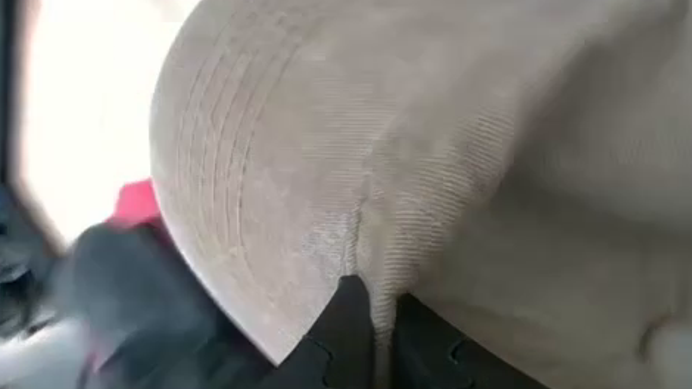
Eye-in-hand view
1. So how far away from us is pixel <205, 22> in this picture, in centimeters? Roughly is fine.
14 cm
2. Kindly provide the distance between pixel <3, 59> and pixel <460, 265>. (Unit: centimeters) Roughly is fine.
50 cm
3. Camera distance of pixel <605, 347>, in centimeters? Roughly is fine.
14 cm
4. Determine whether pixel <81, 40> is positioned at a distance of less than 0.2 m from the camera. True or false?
false
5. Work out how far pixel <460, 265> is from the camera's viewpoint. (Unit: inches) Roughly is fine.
5 in
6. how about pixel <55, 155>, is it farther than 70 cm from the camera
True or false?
false
